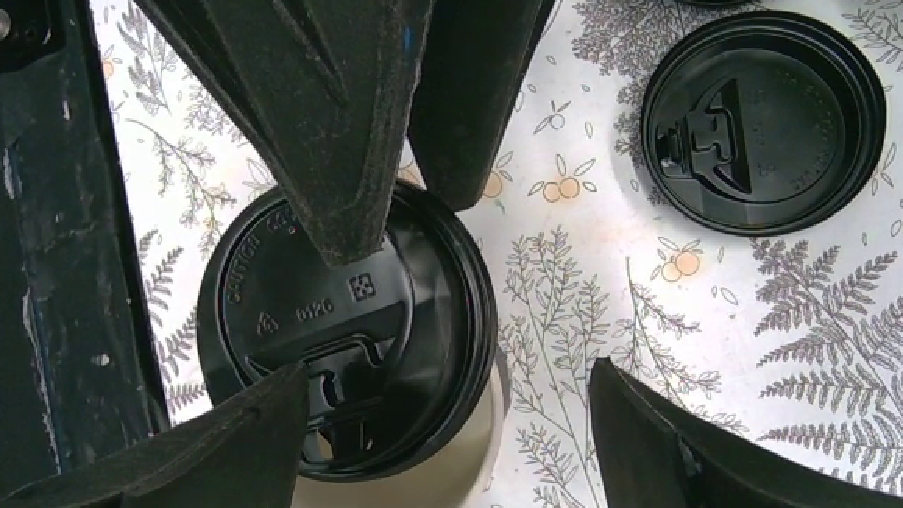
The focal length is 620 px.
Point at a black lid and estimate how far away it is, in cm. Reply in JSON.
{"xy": [389, 331], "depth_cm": 16.0}
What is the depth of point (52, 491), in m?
0.075
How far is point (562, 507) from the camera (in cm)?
26.9
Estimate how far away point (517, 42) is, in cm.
14.9
